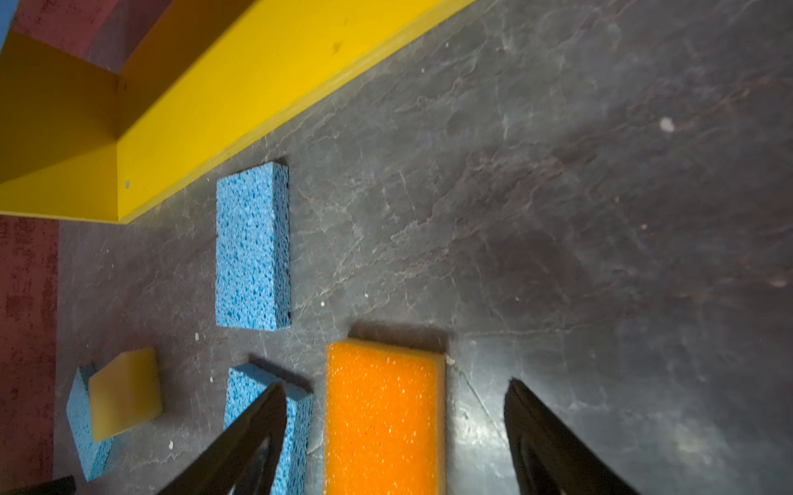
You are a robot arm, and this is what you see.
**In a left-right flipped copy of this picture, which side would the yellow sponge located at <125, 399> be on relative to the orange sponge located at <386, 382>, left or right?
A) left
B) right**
B

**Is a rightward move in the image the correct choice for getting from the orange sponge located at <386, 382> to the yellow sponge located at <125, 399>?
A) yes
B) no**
B

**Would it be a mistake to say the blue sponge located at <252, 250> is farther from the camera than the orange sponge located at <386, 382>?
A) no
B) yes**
A

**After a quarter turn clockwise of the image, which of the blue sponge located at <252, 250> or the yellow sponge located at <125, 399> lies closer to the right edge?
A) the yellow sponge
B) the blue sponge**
B

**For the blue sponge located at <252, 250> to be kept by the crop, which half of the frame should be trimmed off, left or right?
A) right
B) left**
A

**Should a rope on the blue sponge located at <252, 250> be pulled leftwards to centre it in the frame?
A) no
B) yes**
A

